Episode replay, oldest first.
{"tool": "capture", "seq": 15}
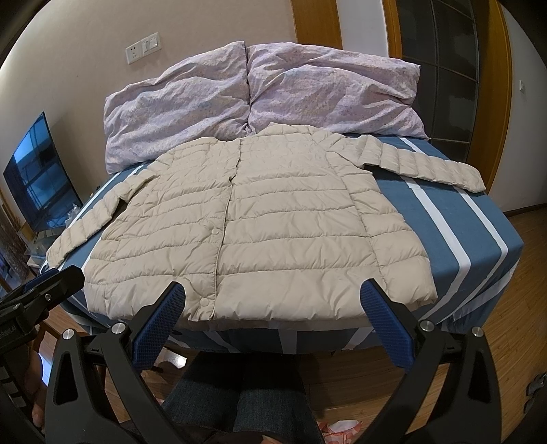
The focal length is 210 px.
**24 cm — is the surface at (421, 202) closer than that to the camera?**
no

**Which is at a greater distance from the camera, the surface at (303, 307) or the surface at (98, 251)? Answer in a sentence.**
When the surface at (303, 307) and the surface at (98, 251) are compared by camera distance, the farther is the surface at (98, 251).

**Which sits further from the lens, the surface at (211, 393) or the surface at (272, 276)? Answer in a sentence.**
Depth comparison of the surface at (272, 276) and the surface at (211, 393): the farther is the surface at (211, 393).

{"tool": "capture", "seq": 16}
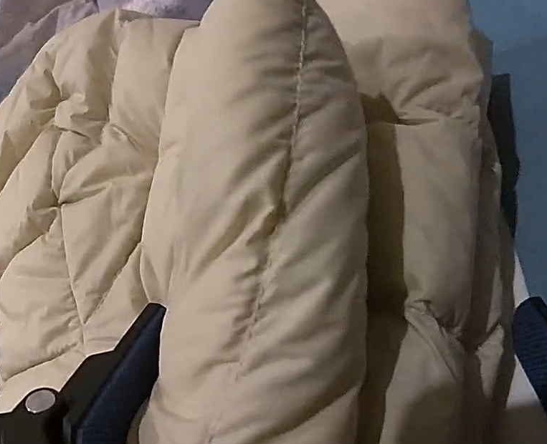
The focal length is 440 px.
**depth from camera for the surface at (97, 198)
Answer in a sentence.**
The image puts the surface at (97, 198) at a depth of 13.4 cm.

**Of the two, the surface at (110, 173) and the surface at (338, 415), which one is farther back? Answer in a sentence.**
Depth comparison of the surface at (110, 173) and the surface at (338, 415): the farther is the surface at (110, 173).

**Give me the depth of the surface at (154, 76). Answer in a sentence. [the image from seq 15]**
The distance between the lens and the surface at (154, 76) is 60.3 cm.

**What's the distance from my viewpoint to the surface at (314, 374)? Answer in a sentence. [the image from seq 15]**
The distance from the camera to the surface at (314, 374) is 66.5 cm.

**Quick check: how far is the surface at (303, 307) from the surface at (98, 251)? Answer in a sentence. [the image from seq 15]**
The surface at (98, 251) lies at a distance from the surface at (303, 307) of about 36.7 cm.

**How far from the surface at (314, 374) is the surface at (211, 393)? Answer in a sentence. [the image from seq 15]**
The real-world distance between the surface at (211, 393) and the surface at (314, 374) is approximately 52.9 cm.

